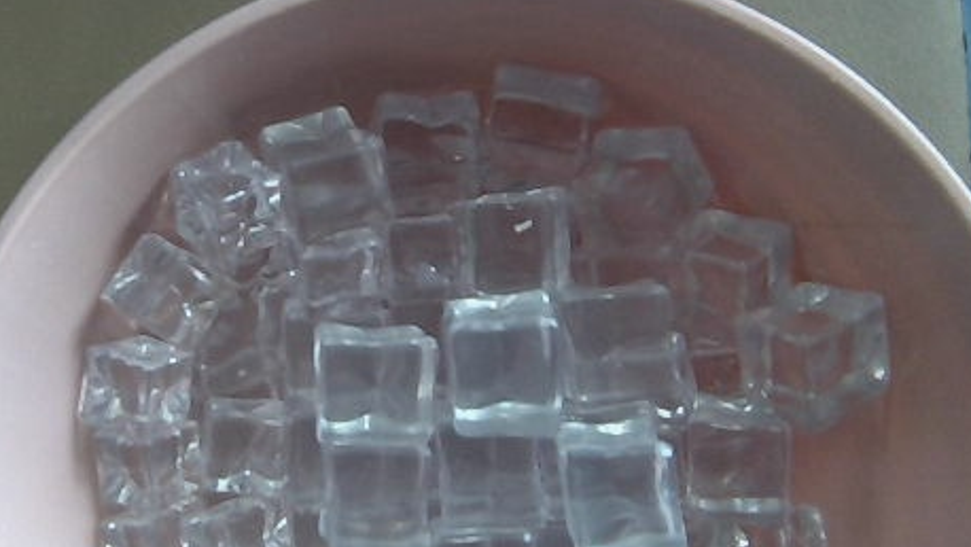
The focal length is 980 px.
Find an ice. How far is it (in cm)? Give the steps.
Pixel: (813, 353)
Opposite edges: (809, 284), (821, 430)
Size in pixels = √((821 - 809)² + (430 - 284)²) = 146 px
Real size ≈ 3.1 cm
Depth = focal length × real size / size in pixels = 980 × 3.1 / 146 = 20.8 cm
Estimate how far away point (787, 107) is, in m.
0.182
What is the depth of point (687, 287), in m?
0.213
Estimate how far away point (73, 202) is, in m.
0.183
